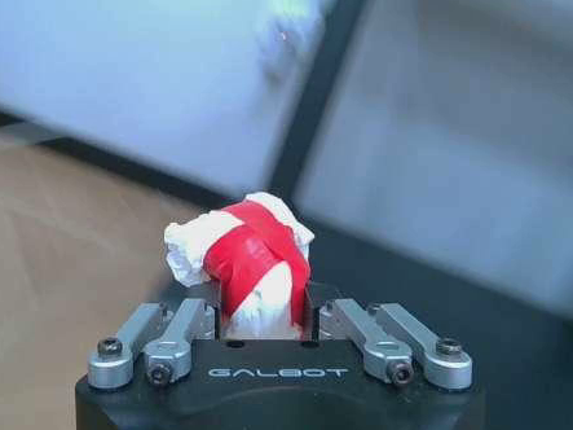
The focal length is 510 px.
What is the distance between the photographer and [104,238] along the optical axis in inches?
32.05

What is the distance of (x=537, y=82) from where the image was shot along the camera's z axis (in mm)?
805

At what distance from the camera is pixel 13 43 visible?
3.041ft

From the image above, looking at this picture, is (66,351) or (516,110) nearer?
(66,351)

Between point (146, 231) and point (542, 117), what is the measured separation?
2.222ft

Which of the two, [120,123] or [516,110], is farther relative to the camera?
[120,123]

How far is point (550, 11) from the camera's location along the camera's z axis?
76.1cm

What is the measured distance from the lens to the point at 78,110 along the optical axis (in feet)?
3.128

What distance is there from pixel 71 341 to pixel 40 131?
0.560 m

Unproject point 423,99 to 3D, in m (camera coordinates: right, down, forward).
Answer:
(0.223, -0.191, 0.839)

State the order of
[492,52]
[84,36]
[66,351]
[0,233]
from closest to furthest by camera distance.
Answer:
[66,351], [0,233], [492,52], [84,36]

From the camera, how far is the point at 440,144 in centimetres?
85.9

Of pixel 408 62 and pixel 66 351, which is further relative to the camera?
pixel 408 62

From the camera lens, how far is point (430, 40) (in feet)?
2.640

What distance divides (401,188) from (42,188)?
64.3 cm

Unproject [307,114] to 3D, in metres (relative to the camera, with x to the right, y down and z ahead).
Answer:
(0.025, -0.123, 0.614)

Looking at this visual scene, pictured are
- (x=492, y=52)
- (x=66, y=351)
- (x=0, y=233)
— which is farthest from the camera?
(x=492, y=52)

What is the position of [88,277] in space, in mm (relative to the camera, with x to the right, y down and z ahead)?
(-286, 91, 712)

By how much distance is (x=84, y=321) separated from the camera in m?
0.632

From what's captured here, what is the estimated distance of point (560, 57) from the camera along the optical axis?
78.7 centimetres

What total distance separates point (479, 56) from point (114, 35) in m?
0.634

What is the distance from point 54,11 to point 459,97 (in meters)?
0.748

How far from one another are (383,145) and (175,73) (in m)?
0.395
